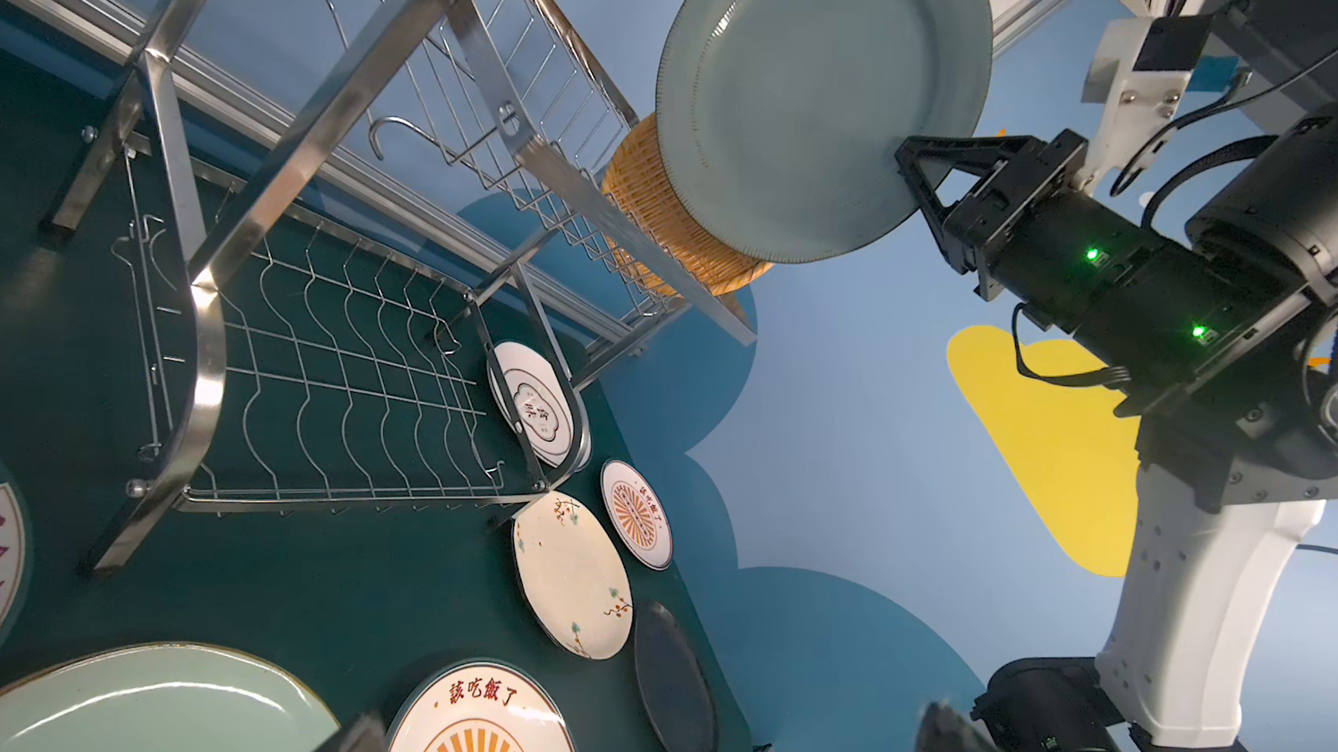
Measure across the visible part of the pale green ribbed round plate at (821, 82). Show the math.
Physical size ≈ 21.1 cm
Opposite edges: (657, 87), (988, 87)
Size in pixels = 988 - 657 = 331 px
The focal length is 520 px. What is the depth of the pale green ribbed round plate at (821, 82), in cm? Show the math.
Depth = focal length × physical size / size in pixels = 520 × 21.1 / 331 = 33.1 cm
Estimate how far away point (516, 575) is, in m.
0.512
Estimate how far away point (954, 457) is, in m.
0.752
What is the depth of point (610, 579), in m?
0.631
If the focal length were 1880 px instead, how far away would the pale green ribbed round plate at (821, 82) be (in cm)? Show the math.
Depth = focal length × physical size / size in pixels = 1880 × 21.1 / 331 = 119.8 cm
